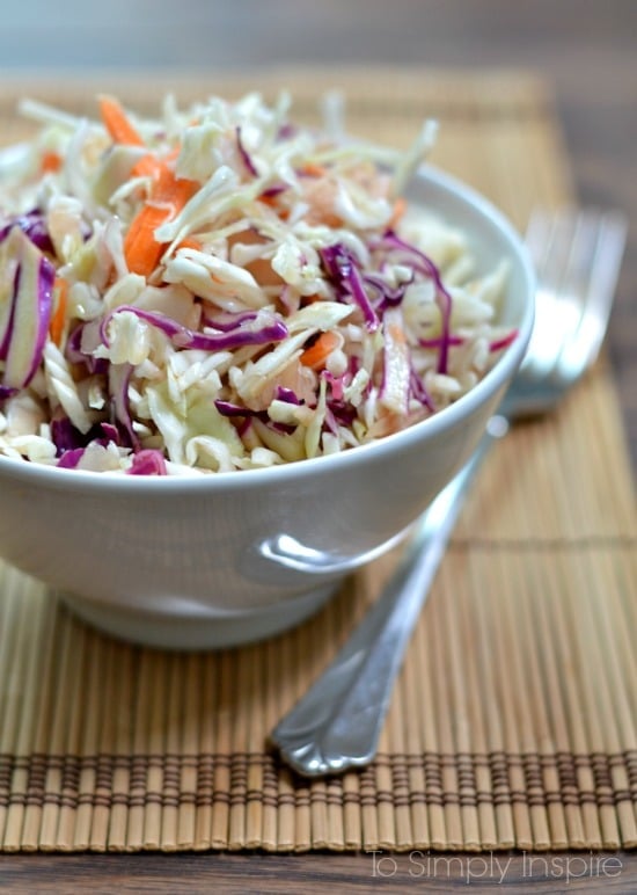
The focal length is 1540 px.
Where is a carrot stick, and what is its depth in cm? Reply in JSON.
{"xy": [59, 310], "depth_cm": 30.2}
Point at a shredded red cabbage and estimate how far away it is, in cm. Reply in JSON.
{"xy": [349, 281], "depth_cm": 30.6}
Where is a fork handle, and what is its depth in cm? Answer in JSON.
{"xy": [372, 650], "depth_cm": 32.5}
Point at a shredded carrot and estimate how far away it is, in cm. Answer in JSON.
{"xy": [154, 218], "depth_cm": 30.4}
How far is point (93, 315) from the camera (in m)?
0.30
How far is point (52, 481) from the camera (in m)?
0.27
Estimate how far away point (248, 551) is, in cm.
28.5
